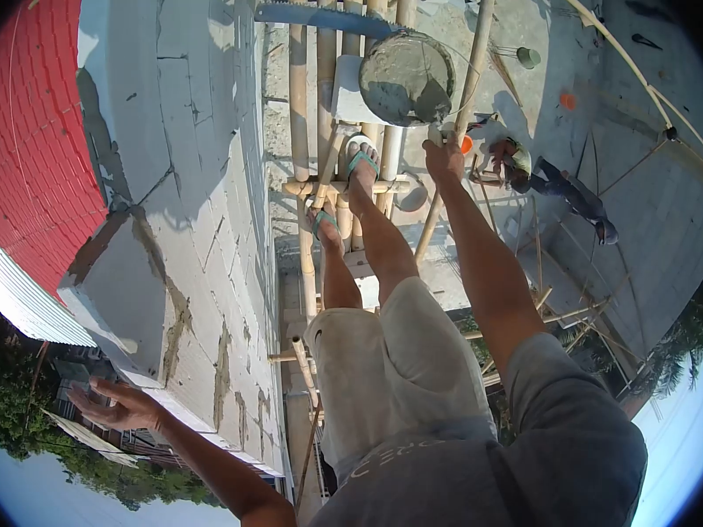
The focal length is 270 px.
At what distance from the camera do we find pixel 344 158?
0.832 metres

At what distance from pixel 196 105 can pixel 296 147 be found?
35.4cm

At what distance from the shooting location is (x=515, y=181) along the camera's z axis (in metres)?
2.345

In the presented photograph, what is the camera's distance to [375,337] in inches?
23.97

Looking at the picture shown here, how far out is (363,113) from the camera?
2.200 feet

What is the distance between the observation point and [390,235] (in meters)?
0.678

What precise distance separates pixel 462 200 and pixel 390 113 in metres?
0.291

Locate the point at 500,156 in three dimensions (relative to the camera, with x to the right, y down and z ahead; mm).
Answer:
(1487, -1069, 2249)

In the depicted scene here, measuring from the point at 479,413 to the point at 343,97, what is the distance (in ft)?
2.648

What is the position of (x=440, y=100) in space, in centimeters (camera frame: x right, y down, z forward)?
(21.0, -38.0, 52.1)

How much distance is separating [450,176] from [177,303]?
2.046 feet

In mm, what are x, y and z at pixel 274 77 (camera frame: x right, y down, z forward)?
(-602, -1502, 1732)

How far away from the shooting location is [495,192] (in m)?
2.862

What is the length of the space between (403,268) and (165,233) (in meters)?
0.540

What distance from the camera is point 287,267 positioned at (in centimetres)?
297.3

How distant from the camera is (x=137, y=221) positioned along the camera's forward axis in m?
0.365

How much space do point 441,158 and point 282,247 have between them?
2.486 meters

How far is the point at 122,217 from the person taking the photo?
33.0 cm
